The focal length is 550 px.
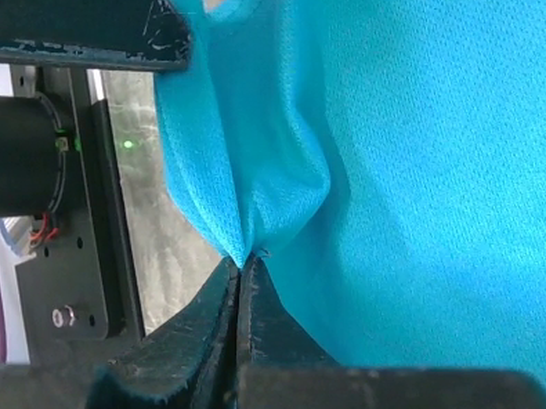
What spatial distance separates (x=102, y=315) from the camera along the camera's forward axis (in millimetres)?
266

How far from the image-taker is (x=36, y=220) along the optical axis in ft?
0.973

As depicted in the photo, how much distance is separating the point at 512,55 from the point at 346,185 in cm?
5.9

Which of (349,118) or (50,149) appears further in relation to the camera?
(50,149)

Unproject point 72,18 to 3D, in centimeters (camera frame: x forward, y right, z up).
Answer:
(13.5, -5.0, 4.7)

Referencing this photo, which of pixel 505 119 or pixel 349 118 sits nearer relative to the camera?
pixel 505 119

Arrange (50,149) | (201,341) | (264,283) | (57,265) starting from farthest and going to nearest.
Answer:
(57,265) > (50,149) > (264,283) > (201,341)

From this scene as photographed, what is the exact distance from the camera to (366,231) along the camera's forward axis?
16.7cm

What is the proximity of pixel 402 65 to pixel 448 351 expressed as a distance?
0.269 ft

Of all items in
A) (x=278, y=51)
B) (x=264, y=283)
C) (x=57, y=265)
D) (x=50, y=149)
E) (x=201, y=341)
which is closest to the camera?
(x=201, y=341)

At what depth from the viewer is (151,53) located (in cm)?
15.3

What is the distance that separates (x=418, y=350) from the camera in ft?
0.522

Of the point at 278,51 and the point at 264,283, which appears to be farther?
the point at 278,51

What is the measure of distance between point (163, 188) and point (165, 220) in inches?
0.57

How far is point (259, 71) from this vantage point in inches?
7.06

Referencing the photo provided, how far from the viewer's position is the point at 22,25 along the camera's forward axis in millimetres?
126

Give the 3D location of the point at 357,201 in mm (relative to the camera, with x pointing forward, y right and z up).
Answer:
(168, 26, 1)

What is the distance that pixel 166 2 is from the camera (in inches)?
6.08

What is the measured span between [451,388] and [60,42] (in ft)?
0.421

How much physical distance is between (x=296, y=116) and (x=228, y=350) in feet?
0.314

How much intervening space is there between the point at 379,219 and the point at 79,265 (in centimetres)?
17.7

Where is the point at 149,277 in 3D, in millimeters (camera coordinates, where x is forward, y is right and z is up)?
(256, -58, -34)

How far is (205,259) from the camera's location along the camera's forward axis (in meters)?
0.227
